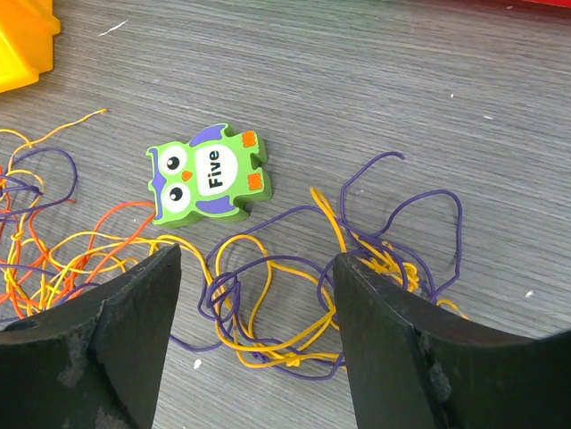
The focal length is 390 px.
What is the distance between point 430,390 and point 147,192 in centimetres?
21.4

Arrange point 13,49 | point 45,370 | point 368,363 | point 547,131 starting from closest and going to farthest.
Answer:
point 45,370 < point 368,363 < point 547,131 < point 13,49

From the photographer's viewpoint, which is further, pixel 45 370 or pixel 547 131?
pixel 547 131

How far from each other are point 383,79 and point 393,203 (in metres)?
0.07

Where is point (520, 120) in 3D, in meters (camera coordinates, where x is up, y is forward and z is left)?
(0.048, 0.204, -0.120)

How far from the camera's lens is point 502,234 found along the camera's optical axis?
196 millimetres

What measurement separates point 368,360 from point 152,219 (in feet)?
0.57

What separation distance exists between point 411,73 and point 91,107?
0.699 ft

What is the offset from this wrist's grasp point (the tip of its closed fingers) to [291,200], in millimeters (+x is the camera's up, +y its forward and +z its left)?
(25, 72, -15)

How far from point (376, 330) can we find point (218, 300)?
13.0 cm

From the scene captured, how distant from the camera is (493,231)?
0.645 ft

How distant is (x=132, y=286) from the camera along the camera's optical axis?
0.329 feet

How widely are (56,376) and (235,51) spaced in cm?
23.0

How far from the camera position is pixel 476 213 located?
0.655 ft

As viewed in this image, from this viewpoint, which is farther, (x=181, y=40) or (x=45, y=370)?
(x=181, y=40)

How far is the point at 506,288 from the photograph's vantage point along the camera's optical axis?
191 mm

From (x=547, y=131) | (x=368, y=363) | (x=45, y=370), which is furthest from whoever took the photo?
(x=547, y=131)

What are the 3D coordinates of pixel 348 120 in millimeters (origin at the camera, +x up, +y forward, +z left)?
(54, 223, -36)

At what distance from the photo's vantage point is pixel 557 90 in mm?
203

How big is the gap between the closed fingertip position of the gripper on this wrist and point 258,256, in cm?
7.1

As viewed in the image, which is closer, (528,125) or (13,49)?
(528,125)

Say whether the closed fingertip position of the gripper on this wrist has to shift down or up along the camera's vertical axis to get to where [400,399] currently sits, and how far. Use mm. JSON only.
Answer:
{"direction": "down", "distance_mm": 21}

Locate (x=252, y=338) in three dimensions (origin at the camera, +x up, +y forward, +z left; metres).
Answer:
(-0.067, 0.209, 0.019)

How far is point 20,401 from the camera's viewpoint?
0.178 feet

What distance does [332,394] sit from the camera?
19.7cm

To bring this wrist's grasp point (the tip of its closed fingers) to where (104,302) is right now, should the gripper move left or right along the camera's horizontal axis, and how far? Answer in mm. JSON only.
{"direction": "left", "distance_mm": 31}

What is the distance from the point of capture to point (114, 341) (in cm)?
8.3
